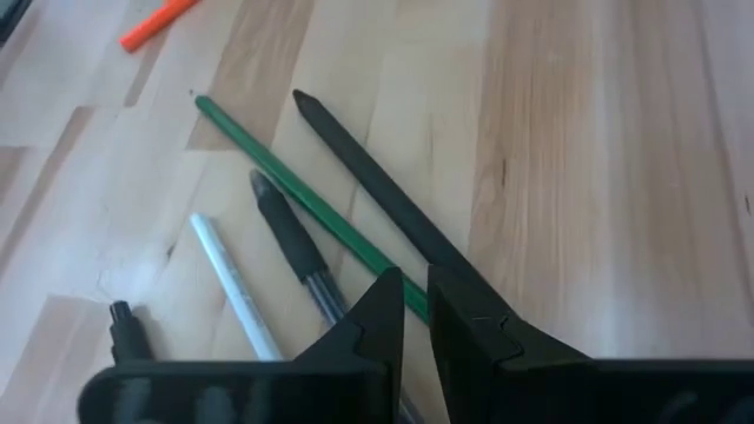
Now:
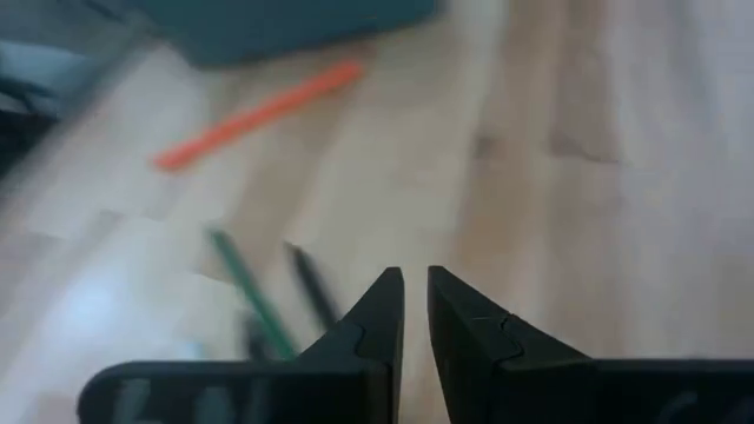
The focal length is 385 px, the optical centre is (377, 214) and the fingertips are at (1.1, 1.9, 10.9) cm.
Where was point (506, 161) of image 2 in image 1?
out of view
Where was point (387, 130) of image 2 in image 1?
out of view
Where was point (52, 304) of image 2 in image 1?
[42, 214]
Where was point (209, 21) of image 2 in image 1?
out of view
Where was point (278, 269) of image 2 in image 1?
[285, 123]
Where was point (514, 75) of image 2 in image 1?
out of view
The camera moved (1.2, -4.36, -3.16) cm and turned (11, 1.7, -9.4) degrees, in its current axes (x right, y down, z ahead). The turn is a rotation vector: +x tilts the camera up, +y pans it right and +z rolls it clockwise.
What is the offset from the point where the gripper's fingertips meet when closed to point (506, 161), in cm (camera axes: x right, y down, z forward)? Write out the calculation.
In image 1: out of view, so can't triangulate
Depth: about 22.1 cm
Right of the camera = (x - centre x) * depth / focal length = (506 - 377) * 22.1 / 385 = 7.4 cm
Down from the camera = (y - centre y) * depth / focal length = (161 - 214) * 22.1 / 385 = -3.0 cm
Offset = (right, down, depth) - fingertips = (7.4, -3.0, 22.1) - (1.1, 1.9, 10.9) = (6.3, -4.9, 11.2) cm
Between the fingers? no
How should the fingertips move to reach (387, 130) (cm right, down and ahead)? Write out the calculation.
In image 1: out of view, so can't triangulate
Depth: about 25.1 cm
Right of the camera = (x - centre x) * depth / focal length = (387 - 377) * 25.1 / 385 = 0.7 cm
Down from the camera = (y - centre y) * depth / focal length = (130 - 214) * 25.1 / 385 = -5.5 cm
Offset = (right, down, depth) - fingertips = (0.7, -5.5, 25.1) - (1.1, 1.9, 10.9) = (-0.4, -7.4, 14.2) cm
Between the fingers? no
